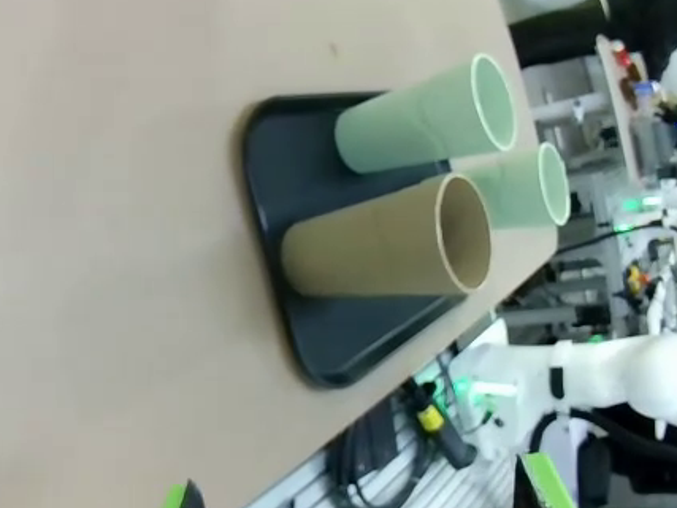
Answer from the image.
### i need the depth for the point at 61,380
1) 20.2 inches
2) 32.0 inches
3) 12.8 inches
3) 12.8 inches

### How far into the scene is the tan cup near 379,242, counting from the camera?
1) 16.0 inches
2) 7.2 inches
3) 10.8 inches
1) 16.0 inches

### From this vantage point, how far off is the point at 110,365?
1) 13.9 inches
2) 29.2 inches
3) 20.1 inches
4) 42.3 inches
1) 13.9 inches

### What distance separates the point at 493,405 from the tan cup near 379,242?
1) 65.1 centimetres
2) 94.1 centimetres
1) 65.1 centimetres

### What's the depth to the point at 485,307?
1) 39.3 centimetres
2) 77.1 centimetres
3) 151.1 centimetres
2) 77.1 centimetres

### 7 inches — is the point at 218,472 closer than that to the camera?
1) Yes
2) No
2) No

